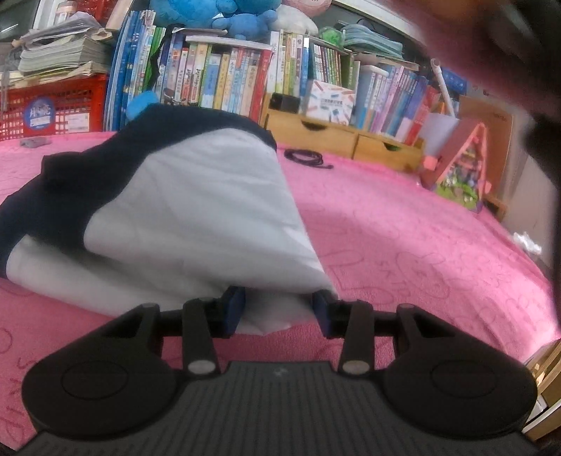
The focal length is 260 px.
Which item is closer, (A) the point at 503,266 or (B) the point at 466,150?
(A) the point at 503,266

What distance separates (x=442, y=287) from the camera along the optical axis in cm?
21.3

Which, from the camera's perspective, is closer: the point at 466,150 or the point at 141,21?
the point at 141,21

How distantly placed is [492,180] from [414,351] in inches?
27.86

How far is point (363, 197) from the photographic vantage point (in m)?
0.39

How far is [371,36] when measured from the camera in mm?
562

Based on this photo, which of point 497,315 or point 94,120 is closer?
point 497,315

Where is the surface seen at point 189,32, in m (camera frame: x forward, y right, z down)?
(0.434, -0.199, -0.428)

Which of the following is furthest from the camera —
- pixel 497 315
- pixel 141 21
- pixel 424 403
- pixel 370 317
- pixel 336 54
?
pixel 336 54

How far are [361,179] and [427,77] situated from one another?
1.540 ft

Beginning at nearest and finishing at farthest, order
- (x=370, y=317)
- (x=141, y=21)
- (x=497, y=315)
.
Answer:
(x=370, y=317), (x=497, y=315), (x=141, y=21)

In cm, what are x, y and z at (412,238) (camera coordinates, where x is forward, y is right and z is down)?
(29.4, 16.2, 1.3)

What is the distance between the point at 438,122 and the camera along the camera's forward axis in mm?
615

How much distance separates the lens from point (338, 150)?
0.62m

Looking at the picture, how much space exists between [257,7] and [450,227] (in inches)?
24.14

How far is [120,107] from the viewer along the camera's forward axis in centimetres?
44.8

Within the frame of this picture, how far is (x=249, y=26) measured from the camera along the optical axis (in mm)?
468

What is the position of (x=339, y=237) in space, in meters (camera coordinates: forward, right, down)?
(0.253, 0.058, 0.009)

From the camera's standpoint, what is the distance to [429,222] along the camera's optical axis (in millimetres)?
363

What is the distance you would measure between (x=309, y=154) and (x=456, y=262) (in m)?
0.40

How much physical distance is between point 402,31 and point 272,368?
99.1cm

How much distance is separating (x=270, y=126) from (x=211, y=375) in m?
0.56

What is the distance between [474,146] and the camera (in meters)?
0.49
